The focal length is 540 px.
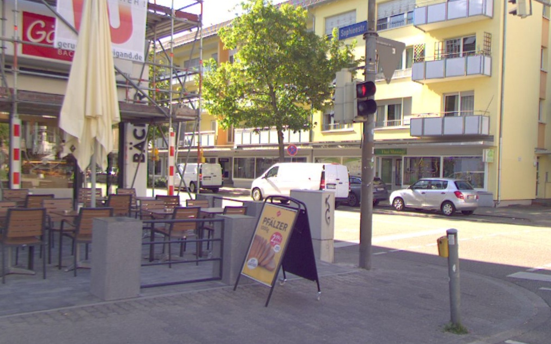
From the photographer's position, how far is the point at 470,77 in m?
27.1

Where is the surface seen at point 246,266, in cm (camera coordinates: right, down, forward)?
(-35, 110, 644)

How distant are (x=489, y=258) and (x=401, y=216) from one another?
854cm

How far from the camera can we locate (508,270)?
8980mm

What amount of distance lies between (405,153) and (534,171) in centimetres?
680

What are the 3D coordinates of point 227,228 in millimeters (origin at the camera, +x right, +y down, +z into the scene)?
(-594, 677, 6716)

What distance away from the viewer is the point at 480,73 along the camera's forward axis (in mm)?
26413

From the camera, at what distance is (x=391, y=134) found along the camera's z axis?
30.7 meters

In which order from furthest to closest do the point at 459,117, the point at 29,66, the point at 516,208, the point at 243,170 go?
the point at 243,170 > the point at 459,117 > the point at 516,208 > the point at 29,66

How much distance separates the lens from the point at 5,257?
7.68 metres

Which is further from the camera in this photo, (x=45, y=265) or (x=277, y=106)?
(x=277, y=106)

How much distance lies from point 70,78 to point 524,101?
988 inches

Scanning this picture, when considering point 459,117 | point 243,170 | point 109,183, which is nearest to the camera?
point 109,183

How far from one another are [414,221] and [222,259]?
11.3 m

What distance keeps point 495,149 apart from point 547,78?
6.67 metres

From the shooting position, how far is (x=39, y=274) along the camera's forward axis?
21.9 ft

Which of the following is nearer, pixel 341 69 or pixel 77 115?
pixel 77 115

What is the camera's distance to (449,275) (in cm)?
852

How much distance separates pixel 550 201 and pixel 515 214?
8.35 m

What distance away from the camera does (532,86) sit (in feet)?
92.0

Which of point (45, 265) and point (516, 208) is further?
point (516, 208)

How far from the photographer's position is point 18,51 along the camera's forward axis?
1068cm

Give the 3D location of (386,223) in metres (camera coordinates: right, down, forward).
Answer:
(3.33, 1.49, 16.17)
